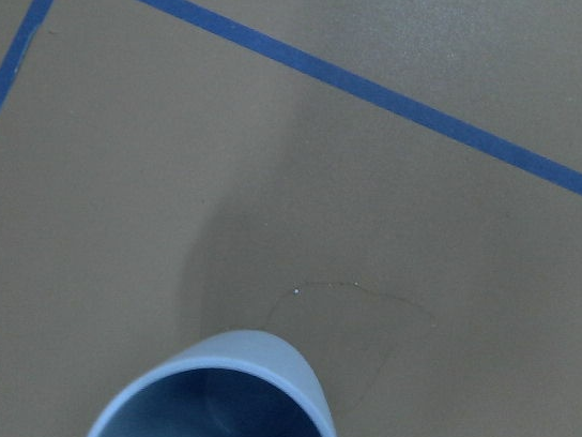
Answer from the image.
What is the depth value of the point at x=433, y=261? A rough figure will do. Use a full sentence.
The point at x=433, y=261 sits 10in from the camera.
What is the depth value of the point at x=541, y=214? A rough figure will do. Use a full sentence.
The point at x=541, y=214 sits 10in from the camera.
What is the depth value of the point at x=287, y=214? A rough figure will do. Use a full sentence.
The point at x=287, y=214 sits 10in from the camera.
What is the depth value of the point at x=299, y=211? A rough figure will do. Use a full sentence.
The point at x=299, y=211 sits 10in from the camera.
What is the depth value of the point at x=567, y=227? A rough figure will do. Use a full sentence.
The point at x=567, y=227 sits 10in from the camera.
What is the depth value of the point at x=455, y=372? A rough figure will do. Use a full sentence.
The point at x=455, y=372 sits 10in from the camera.
